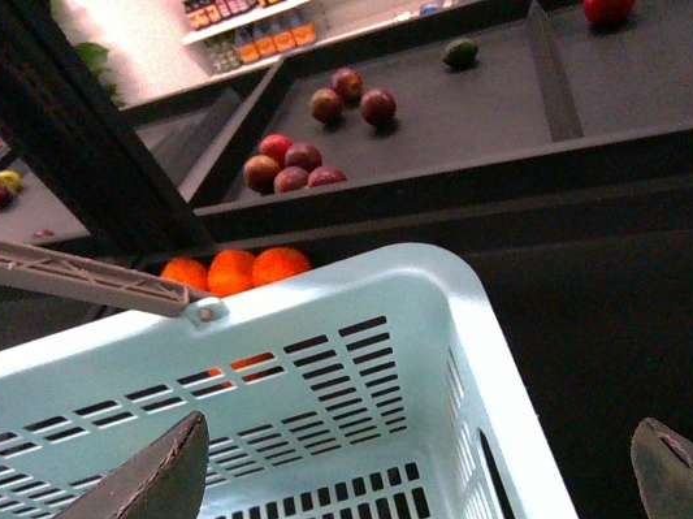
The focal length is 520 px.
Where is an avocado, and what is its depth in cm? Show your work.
Position in the image: (460, 52)
Edge pixels: (444, 54), (476, 54)
Span in pixels = 476 - 444 = 32 px
Actual span ≈ 7.4 cm
Depth = focal length × actual span / span in pixels = 520 × 7.4 / 32 = 120.2 cm
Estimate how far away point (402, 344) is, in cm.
28.4
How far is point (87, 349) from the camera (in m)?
0.251
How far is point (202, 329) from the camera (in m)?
0.253
